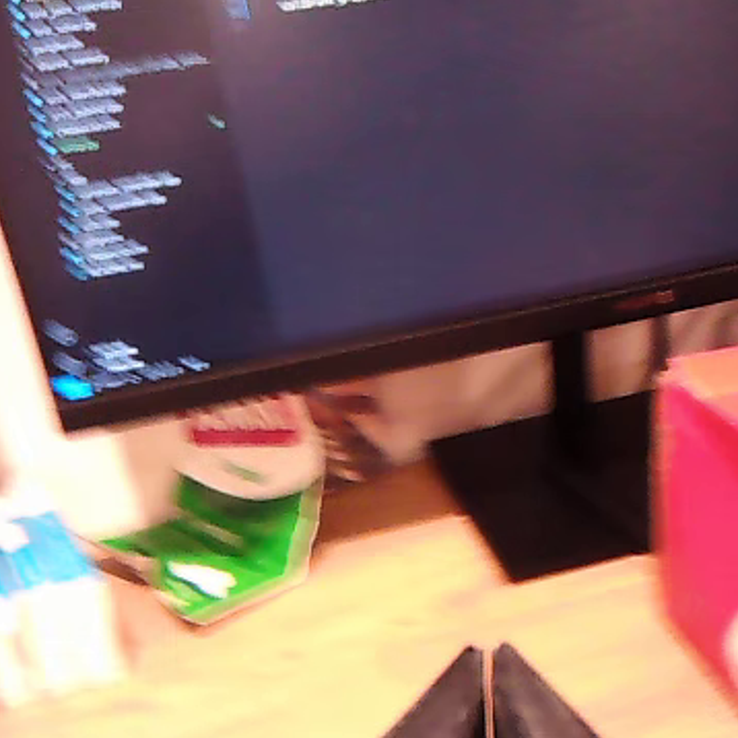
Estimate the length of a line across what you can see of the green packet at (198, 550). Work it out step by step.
Real size ≈ 11.9 cm
Opposite edges: (103, 547), (309, 554)
Apparent size = √((309 - 103)² + (554 - 547)²) = 206 px
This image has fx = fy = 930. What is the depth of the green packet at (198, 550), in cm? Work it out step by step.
Distance from the camera = focal length × real size / apparent size = 930 × 11.9 / 206 = 53.7 cm
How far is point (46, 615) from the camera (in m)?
0.410
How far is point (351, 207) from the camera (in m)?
0.410
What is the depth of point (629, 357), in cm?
65.5
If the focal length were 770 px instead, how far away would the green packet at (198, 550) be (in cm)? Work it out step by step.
Distance from the camera = focal length × real size / apparent size = 770 × 11.9 / 206 = 44.5 cm
